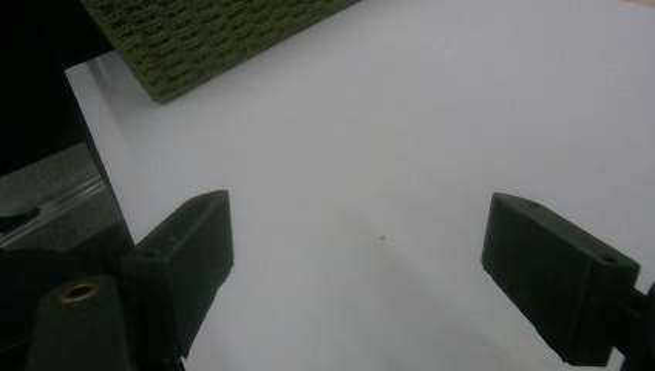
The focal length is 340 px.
The segment joining the point at (40,254) and the basket at (215,39) has a length of 26.2 cm.
Of the point at (40,254) and the point at (178,274), the one farther from the camera is the point at (40,254).
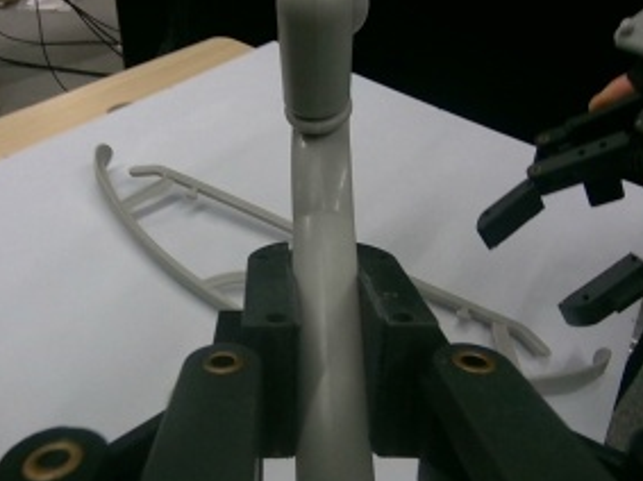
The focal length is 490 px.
The segment joining the point at (171,28) and the point at (519,296) has a length of 136.9 cm.
Of the point at (519,296) and the point at (5,112), the one farther from the camera is the point at (5,112).
